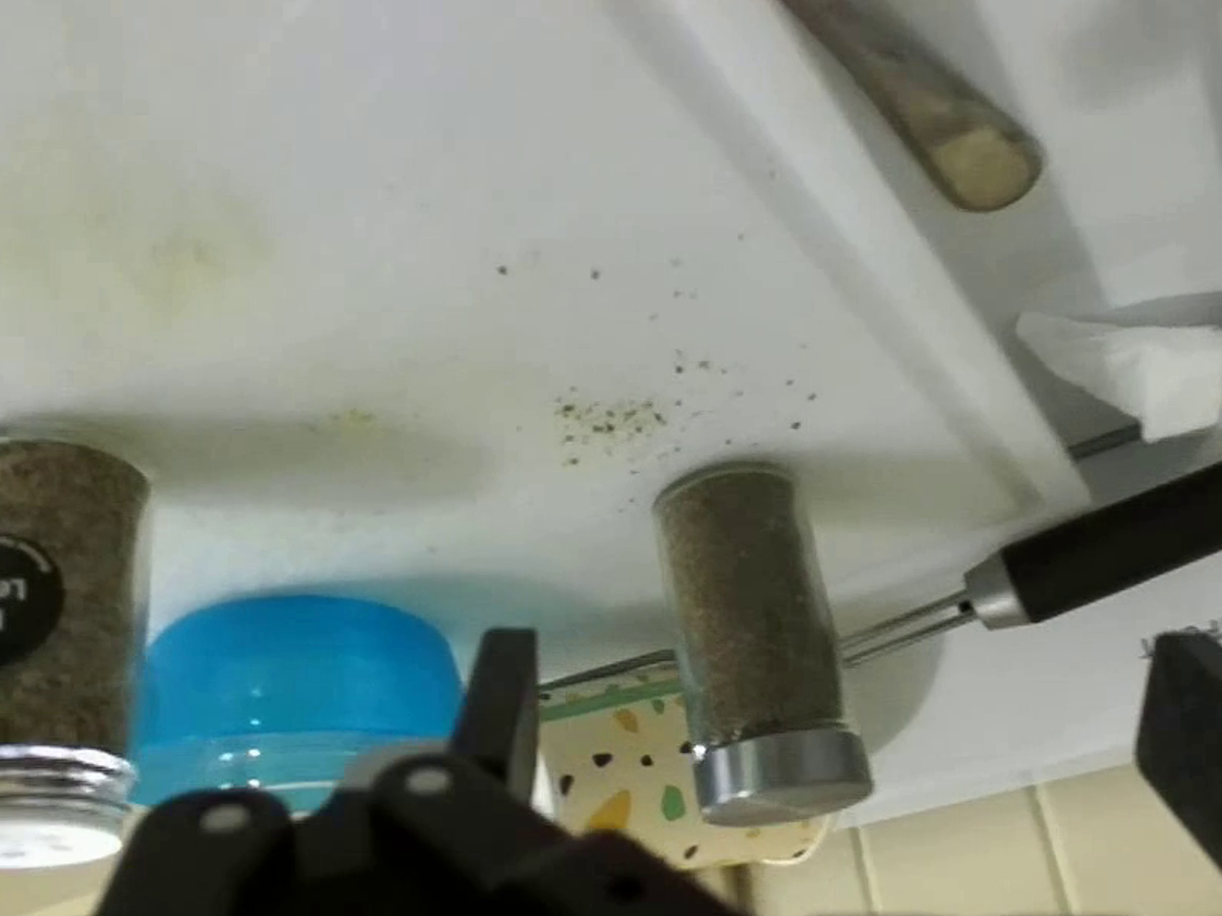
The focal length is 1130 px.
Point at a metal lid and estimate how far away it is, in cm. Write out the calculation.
Location: (775, 778)
Edge pixels: (697, 792), (868, 763)
Span in the image = √((868 - 697)² + (792 - 763)²) = 173 px
True span ≈ 4.3 cm
Depth = focal length · true span / span in the image = 1130 · 4.3 / 173 = 28.1 cm
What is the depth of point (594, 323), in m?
0.241
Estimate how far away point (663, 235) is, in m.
0.220
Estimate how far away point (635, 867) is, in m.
0.093
